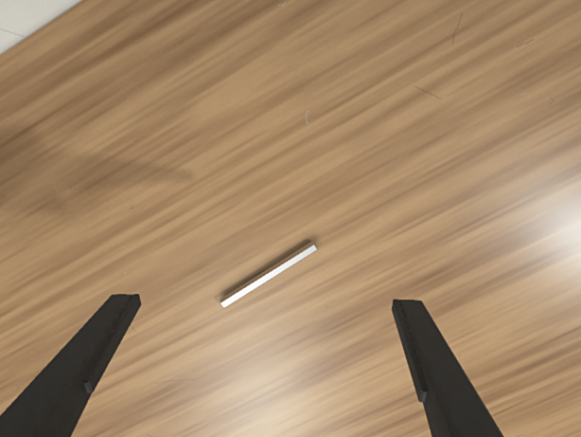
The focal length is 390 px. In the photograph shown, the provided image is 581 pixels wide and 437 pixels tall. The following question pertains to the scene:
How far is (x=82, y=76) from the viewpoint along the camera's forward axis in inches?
7.12

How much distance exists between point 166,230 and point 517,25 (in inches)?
7.61

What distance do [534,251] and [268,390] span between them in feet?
0.532

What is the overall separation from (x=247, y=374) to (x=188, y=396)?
37 millimetres

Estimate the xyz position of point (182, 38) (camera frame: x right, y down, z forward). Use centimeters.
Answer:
(-5.0, -8.3, 17.7)

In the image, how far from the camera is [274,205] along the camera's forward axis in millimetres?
196

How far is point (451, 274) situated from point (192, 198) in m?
0.141

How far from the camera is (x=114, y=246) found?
20.0 cm

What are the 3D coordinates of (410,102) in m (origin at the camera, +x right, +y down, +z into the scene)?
(0.057, -0.055, 0.184)

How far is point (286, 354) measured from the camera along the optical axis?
0.215 meters

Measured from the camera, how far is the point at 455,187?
19.4 cm

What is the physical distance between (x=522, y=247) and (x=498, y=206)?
0.027 metres

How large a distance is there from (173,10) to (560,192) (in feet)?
0.677

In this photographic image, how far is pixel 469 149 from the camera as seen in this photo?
19.0 cm

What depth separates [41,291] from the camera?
206 millimetres

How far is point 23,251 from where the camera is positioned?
0.201m

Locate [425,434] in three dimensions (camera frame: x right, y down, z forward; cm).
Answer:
(7.9, 12.7, 22.8)

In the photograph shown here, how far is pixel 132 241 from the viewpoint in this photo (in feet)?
0.655
